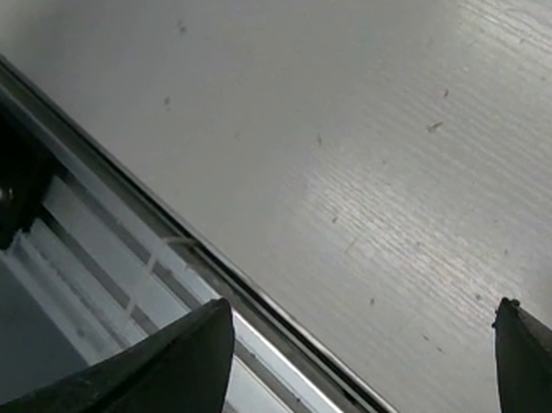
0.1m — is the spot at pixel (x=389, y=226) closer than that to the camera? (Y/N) N
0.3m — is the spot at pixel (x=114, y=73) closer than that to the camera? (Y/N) N
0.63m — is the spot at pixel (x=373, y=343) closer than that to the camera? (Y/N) Y
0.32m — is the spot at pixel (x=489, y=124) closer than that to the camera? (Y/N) Y
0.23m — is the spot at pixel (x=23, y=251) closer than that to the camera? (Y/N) N
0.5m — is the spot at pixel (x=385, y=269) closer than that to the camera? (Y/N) Y
